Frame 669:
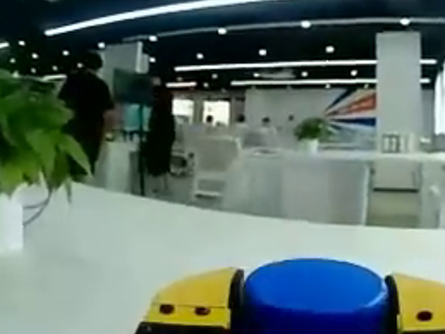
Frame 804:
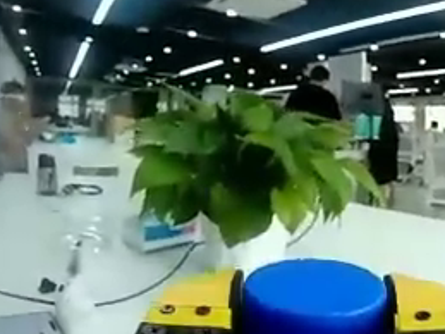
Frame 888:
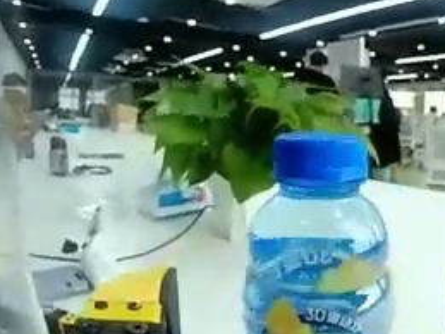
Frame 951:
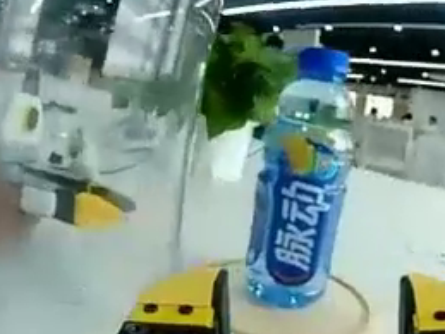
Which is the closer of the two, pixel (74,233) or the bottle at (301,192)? the bottle at (301,192)
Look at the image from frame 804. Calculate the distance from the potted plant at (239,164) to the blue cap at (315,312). 0.40 m
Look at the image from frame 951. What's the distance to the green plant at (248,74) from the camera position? 0.63 m
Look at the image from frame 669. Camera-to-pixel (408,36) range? 4.21 m
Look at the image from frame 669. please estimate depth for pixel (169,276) 0.60 m
